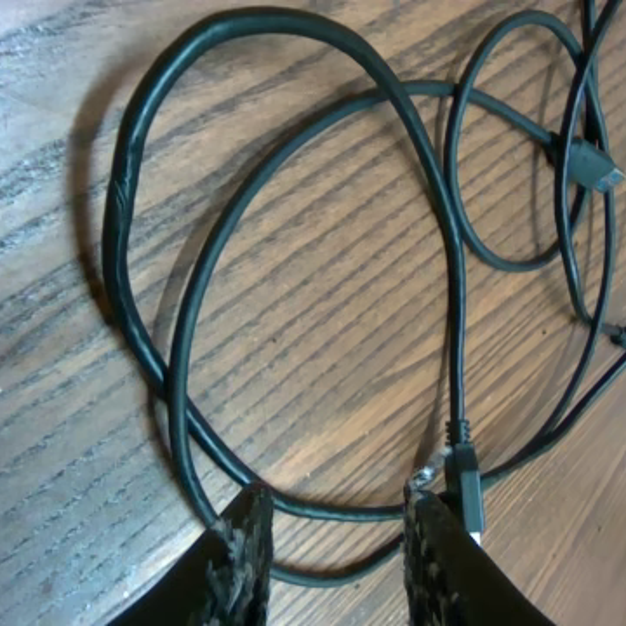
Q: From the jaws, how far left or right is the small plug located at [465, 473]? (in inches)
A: right by 1.6 in
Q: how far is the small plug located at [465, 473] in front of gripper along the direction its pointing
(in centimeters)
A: roughly 7.3 cm
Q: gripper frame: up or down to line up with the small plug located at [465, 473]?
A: down
